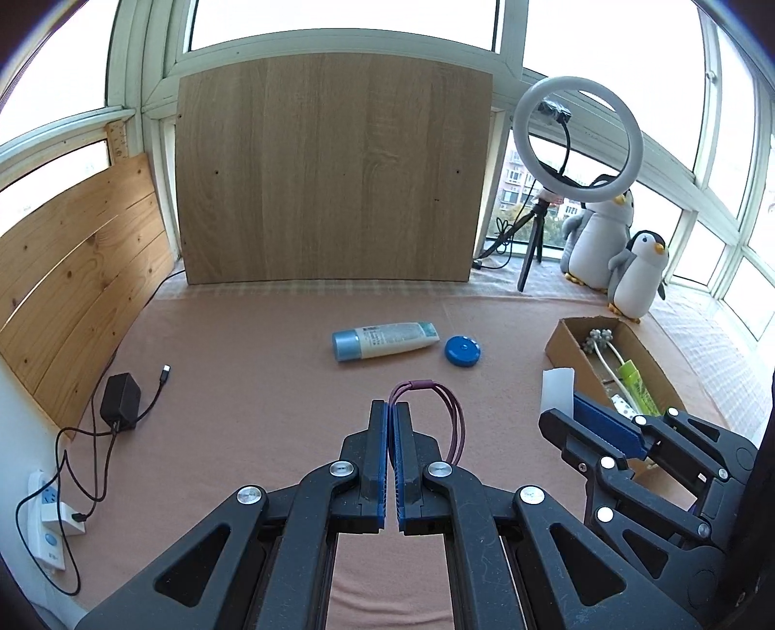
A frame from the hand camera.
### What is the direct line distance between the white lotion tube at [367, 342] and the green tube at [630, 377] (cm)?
37.2

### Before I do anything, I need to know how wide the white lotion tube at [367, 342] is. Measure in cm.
3.9

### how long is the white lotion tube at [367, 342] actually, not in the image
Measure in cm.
14.1

